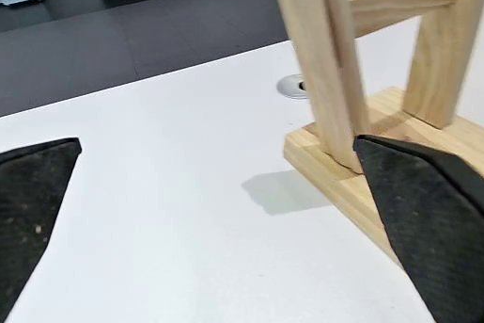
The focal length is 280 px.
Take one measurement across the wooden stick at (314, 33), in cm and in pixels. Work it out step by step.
Physical span ~ 3.8 cm
Edges: (293, 40), (352, 23)
Apparent span = sqrt((352 - 293)**2 + (40 - 23)**2) = 61 px
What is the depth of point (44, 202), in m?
0.080
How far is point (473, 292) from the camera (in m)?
0.054
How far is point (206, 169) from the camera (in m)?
0.296
